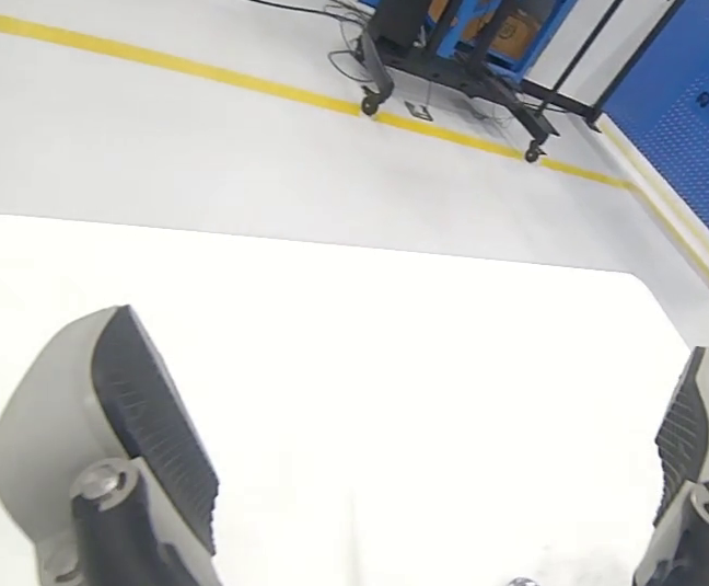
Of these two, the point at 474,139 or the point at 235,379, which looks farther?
the point at 474,139

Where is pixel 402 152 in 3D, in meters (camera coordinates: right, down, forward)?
(0.186, -0.539, 2.050)

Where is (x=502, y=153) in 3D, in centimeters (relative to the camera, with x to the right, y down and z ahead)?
(71.0, -67.1, 248.4)

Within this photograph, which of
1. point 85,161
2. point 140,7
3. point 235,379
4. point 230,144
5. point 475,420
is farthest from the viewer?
point 140,7

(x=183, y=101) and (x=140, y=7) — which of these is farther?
(x=140, y=7)

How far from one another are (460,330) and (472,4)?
2470 millimetres

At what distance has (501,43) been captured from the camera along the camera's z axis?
9.101 feet

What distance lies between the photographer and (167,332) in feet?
1.165

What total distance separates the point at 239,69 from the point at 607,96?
257.4 centimetres

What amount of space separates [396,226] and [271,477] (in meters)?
1.460

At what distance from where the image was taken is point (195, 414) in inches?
12.81

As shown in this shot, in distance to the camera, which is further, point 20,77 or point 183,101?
point 183,101

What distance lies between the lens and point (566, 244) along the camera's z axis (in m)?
2.166

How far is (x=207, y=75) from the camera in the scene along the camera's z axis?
183.1 cm

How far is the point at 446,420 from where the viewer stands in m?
0.396

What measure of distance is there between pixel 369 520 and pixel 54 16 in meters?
1.888

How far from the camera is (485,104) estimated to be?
2.790 meters

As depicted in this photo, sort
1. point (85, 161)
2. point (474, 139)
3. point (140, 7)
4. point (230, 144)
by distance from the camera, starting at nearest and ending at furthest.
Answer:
point (85, 161) < point (230, 144) < point (140, 7) < point (474, 139)

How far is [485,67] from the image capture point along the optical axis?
8.591 ft

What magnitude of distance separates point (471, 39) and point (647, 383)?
265.7 centimetres

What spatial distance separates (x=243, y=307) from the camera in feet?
1.289

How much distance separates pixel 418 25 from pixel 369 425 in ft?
7.133

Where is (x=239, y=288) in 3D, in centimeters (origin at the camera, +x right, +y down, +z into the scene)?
(-8.4, -0.3, 40.2)
